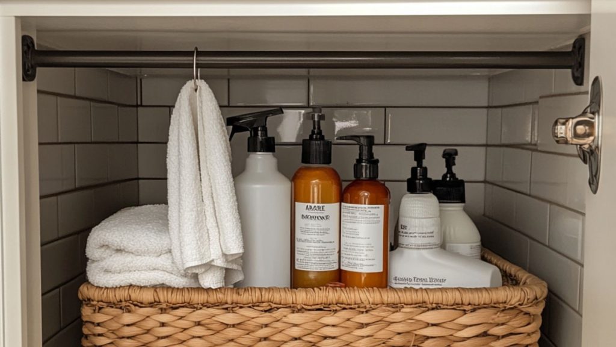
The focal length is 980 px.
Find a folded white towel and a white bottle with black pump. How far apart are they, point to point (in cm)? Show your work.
Folded white towel: pixel (202, 191), depth ~ 112.6 cm
White bottle with black pump: pixel (262, 205), depth ~ 117.7 cm
Gap in the image plane ~ 6.9 cm
Depth gap = 117.7 - 112.6 = 5.1 cm
Straight-line distance = sqrt(gap in the image plane**2 + depth gap**2) = sqrt(6.9**2 + 5.1**2) = 8.6 cm
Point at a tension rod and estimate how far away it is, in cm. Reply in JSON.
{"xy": [302, 61], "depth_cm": 108.1}
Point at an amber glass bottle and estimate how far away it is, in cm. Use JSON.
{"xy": [315, 214], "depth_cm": 118.1}
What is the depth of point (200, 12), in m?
1.041
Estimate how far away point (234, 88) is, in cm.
153.6
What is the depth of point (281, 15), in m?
1.040
